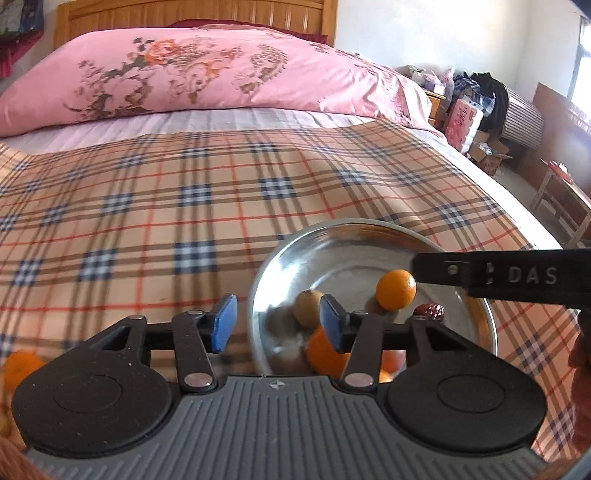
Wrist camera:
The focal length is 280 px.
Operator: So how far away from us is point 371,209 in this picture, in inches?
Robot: Depth: 11.7 inches.
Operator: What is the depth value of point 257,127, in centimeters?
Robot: About 53.7 centimeters.
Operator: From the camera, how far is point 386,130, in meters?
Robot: 0.509 meters or so.
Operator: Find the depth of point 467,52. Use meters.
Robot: I'd estimate 1.712 meters.
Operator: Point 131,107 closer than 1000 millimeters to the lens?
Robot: Yes
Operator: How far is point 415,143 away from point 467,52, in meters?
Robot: roughly 2.504 meters
